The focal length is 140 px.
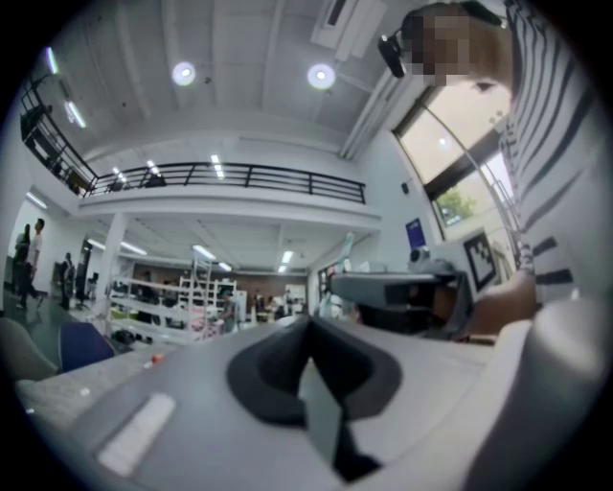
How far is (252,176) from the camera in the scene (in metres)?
2.651

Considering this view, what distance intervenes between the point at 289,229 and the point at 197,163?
254.3 centimetres

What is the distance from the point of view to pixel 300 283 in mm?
6736

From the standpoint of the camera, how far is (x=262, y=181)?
2.629 metres

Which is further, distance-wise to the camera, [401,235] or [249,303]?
[249,303]

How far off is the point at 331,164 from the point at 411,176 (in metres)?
2.048

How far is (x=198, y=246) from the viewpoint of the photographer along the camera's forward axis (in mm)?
3286

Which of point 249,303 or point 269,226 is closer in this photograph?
point 269,226

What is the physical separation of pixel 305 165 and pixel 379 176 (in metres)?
1.746

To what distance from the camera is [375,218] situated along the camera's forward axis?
277.7 cm

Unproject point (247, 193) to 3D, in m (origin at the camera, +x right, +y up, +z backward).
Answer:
(-0.972, 0.857, -2.179)

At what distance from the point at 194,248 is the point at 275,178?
2.797m

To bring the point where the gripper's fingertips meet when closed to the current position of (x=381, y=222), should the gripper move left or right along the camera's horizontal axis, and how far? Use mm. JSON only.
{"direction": "right", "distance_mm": 1515}

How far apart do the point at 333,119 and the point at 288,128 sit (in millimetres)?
1393

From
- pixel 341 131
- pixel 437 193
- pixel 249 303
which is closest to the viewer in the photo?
pixel 437 193

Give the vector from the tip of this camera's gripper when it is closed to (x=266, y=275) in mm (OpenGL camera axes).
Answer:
(-1879, -1332, -6349)

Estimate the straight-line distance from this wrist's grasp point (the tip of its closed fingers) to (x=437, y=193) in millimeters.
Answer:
2875

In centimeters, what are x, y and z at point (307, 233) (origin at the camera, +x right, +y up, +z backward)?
(1.6, 30.8, -361.2)

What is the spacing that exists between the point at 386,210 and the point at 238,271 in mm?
6180

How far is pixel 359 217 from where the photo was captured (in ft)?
8.729

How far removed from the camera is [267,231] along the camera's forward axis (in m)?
3.440

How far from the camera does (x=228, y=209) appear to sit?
2098 millimetres

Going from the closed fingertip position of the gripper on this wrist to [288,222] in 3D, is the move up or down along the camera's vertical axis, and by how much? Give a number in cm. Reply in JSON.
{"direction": "up", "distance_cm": 44.1}

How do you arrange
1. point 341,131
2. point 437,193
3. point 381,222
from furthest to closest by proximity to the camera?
1. point 341,131
2. point 381,222
3. point 437,193

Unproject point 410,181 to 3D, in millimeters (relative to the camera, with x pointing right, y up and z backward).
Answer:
(1773, 1103, -2057)

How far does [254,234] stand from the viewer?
3.530 meters

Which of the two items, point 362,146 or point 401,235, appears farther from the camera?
point 362,146
